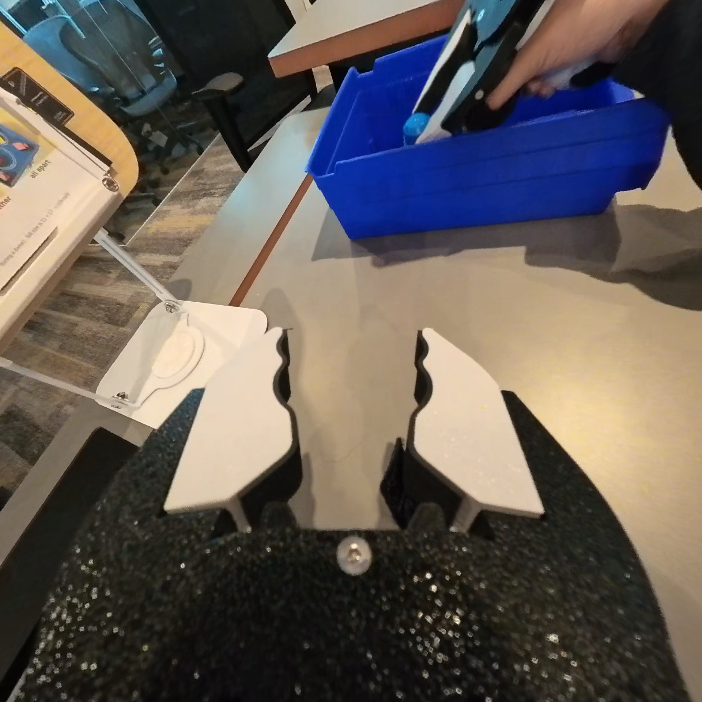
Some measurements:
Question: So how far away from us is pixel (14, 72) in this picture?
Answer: approx. 24.1 centimeters

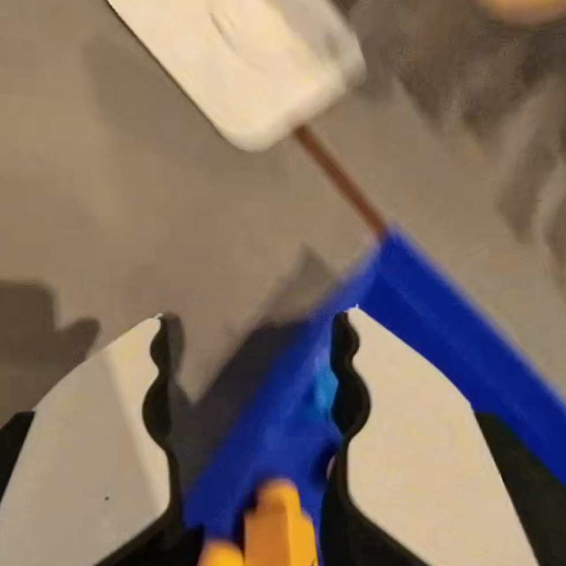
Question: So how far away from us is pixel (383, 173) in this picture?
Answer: approx. 48.2 centimeters

